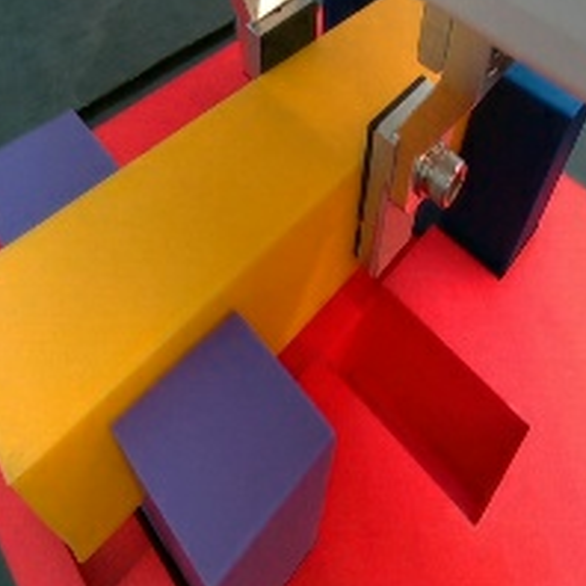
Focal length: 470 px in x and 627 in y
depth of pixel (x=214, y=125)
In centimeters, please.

Approximately 11.7 cm.

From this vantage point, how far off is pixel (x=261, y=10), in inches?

Its depth is about 5.0 in.

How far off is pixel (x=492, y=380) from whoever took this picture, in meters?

0.155 m or so.

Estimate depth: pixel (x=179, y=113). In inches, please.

Pixel (x=179, y=113) sits about 8.7 in away.

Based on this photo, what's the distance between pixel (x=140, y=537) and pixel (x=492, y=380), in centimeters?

They're about 11.8 cm apart.

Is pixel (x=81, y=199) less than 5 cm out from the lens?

No

